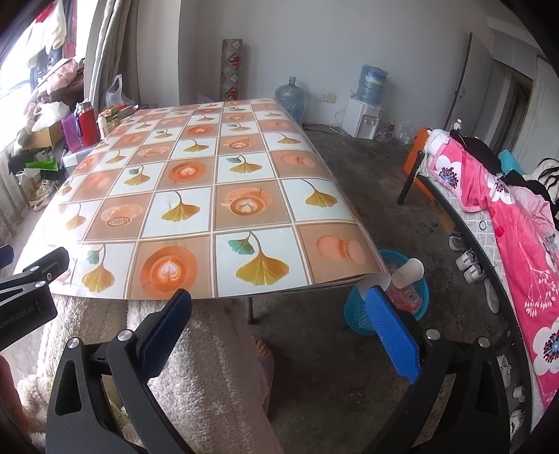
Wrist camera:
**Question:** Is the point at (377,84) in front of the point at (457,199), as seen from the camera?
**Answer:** No

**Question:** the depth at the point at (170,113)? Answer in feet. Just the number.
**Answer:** 1.9

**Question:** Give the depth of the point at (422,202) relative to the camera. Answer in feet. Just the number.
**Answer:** 4.1

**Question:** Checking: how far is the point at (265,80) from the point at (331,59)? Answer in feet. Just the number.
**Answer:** 2.1

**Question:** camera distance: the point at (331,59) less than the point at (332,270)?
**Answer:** No

